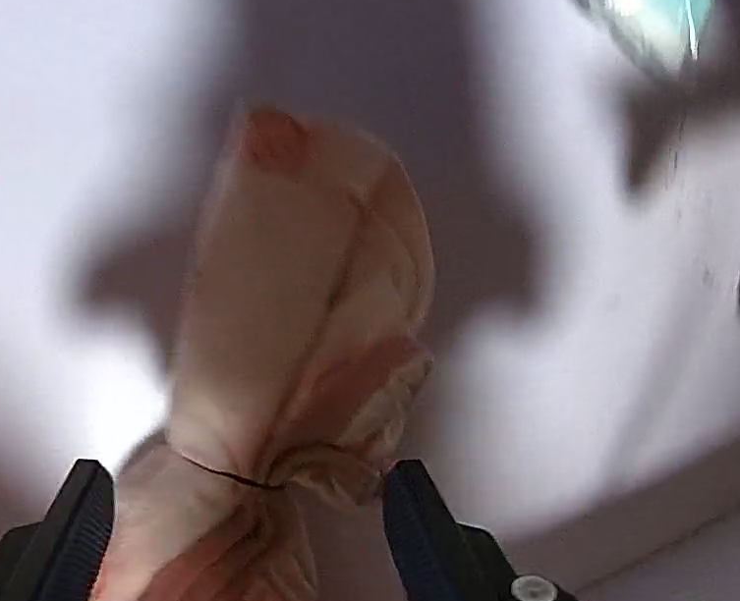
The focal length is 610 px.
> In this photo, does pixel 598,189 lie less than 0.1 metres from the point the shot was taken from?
No
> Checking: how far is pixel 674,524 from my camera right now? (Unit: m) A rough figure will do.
About 0.21 metres
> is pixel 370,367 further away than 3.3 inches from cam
Yes
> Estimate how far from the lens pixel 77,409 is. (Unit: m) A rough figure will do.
About 0.16 metres
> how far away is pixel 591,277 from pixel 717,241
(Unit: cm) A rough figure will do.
About 6 centimetres
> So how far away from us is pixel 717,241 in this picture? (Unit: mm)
About 198 millimetres
